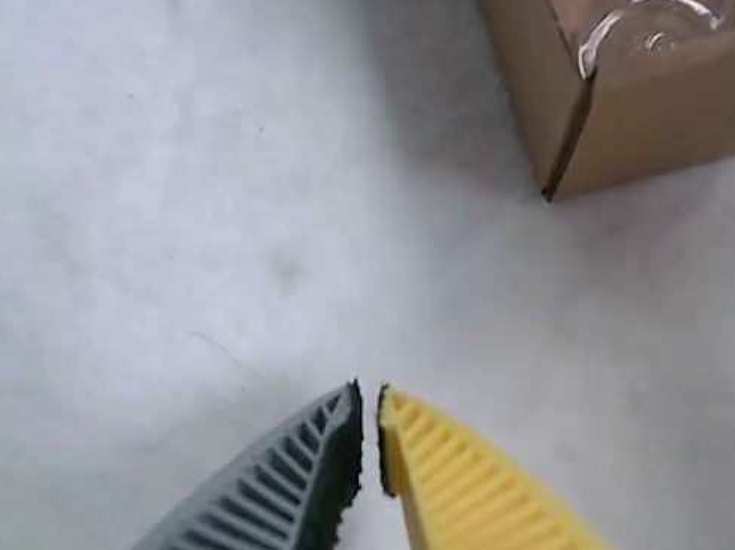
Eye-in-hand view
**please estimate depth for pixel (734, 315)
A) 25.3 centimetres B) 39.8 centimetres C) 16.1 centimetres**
C

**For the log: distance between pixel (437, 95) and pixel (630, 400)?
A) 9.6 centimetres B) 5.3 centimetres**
A

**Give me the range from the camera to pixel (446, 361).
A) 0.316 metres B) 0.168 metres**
B

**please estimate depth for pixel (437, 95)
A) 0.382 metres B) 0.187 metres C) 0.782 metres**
B

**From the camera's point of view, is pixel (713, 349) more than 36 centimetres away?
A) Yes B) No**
B

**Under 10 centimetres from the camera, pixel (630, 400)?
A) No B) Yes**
A

